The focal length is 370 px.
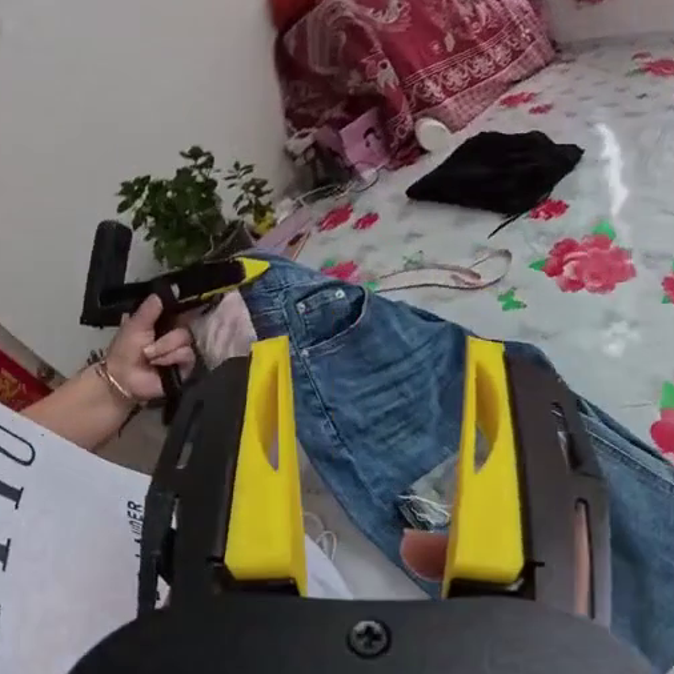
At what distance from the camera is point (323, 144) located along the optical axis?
1303 millimetres

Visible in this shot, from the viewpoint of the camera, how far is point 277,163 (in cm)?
151.6

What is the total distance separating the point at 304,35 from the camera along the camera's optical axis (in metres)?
1.16

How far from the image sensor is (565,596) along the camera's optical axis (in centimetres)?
4.7

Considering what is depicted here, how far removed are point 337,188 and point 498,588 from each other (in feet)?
4.54

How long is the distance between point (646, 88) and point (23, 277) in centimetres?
223.7

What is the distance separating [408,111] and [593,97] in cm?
60.7

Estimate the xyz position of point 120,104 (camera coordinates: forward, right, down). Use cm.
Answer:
(114.9, -83.5, -89.0)

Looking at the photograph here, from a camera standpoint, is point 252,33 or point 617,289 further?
point 252,33

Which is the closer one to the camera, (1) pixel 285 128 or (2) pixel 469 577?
(2) pixel 469 577

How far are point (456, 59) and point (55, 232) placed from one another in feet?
5.32

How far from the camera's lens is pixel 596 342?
41.1 cm

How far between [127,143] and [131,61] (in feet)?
1.10

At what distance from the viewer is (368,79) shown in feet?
3.41

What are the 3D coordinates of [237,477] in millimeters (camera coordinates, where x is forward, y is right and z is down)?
(74, -21, 29)

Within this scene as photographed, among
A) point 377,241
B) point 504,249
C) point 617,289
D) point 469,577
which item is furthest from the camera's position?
point 377,241

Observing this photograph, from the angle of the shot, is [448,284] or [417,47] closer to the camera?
[448,284]

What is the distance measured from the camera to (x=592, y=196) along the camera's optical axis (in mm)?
591

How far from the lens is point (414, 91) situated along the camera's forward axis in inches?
42.90

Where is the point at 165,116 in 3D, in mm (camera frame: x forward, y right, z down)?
(1248, -676, -863)

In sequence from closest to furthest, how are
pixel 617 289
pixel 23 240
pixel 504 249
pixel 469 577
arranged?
1. pixel 469 577
2. pixel 617 289
3. pixel 504 249
4. pixel 23 240

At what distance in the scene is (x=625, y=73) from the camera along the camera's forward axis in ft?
2.78

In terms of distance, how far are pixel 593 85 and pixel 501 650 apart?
1476mm
